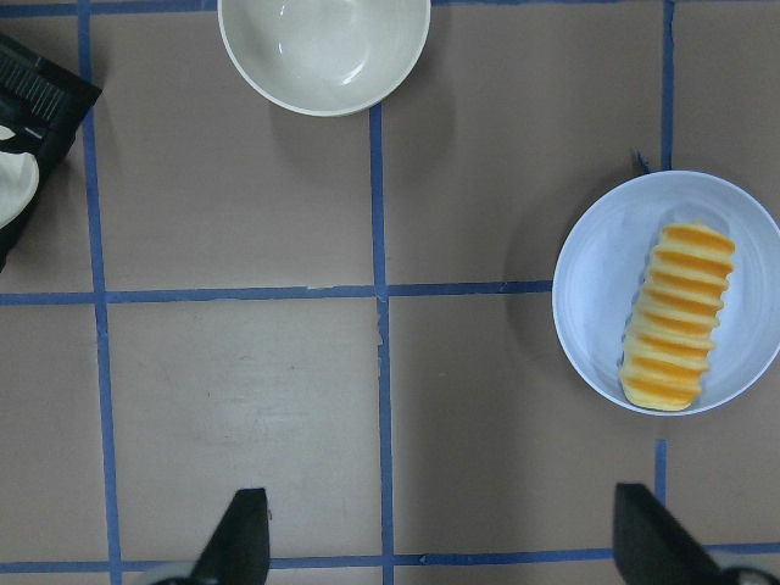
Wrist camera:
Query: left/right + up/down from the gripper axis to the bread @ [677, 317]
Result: Right: 20.7 centimeters, then up: 0.8 centimeters
